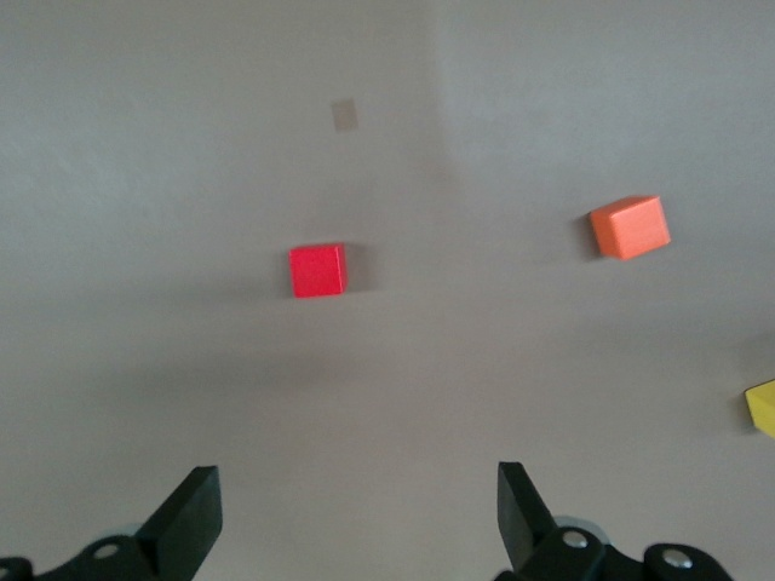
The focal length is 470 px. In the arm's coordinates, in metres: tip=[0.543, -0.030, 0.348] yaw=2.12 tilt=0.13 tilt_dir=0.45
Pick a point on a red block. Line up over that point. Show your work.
Red block: at (319, 266)
Where the gripper would land: (385, 283)
Error right in the picture ≈ -0.064 m
Error up in the picture ≈ 0.025 m
Picture right, in the arm's axes = (cos(yaw), sin(yaw)) = (cos(2.12), sin(2.12)) = (-0.522, 0.853)
Picture up, in the arm's axes = (-sin(yaw), cos(yaw)) = (-0.853, -0.522)
Move = error right × picture right + error up × picture up = -0.064 × (-0.522, 0.853) + 0.025 × (-0.853, -0.522) = (0.012, -0.068) m
Target = tip + move = (0.543, -0.030) + (0.012, -0.068) = (0.555, -0.098) m
Length of the move = √(0.012² + (-0.068)²) = 0.069 m
Lined up to begin with (within 0.02 m)? 0.069 ≥ 0.02, so no
